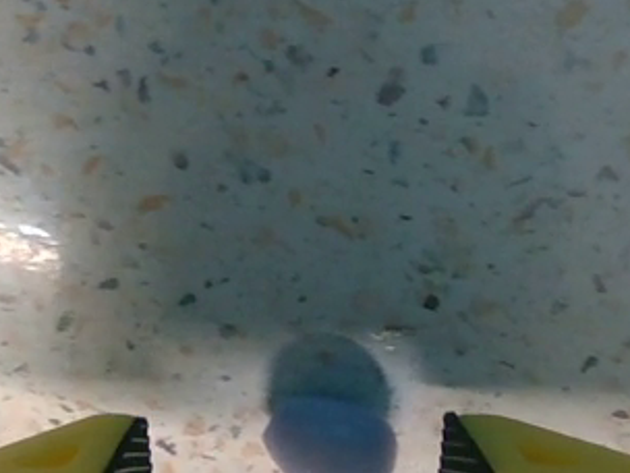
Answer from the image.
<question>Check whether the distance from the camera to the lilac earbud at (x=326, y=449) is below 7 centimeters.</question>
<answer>No.</answer>
